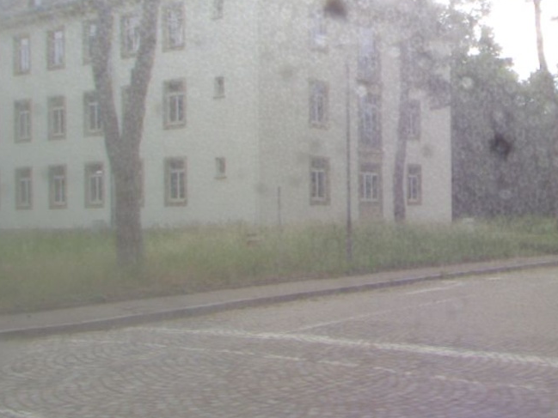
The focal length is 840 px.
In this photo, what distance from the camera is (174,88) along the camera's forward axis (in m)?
42.2

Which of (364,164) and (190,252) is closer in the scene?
(190,252)

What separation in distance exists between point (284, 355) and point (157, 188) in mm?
33498

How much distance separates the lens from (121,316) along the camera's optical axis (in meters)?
13.5

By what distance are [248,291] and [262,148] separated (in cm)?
2144

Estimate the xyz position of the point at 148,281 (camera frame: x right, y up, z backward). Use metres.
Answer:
(-2.40, -1.34, -16.73)

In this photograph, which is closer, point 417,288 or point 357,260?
point 417,288

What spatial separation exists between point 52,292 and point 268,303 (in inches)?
145

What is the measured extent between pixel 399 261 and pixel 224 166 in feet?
62.1

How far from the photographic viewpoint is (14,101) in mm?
49793

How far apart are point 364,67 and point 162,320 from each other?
31.8 metres

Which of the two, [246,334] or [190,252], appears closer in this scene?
[246,334]

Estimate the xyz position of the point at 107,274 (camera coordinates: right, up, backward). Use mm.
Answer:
(-3102, -1181, -16575)

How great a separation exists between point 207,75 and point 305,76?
4437mm

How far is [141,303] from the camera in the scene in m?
15.0

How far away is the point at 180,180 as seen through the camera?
41339 mm

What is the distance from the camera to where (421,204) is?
4747cm

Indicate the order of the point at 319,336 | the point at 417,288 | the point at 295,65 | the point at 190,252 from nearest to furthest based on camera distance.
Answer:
the point at 319,336 < the point at 417,288 < the point at 190,252 < the point at 295,65

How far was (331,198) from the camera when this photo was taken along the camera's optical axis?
4140cm

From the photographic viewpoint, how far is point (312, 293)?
1671 centimetres

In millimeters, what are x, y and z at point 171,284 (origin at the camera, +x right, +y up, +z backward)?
(-1980, -1399, -16773)

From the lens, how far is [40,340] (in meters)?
11.6

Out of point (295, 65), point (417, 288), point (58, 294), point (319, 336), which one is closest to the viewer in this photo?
point (319, 336)
